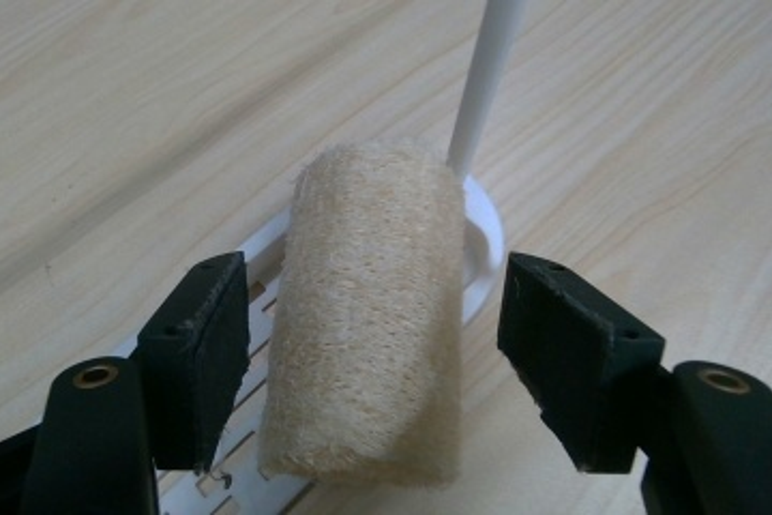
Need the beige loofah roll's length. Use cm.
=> 7.5cm
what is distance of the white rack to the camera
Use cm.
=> 14.6cm
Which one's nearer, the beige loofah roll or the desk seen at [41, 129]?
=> The beige loofah roll
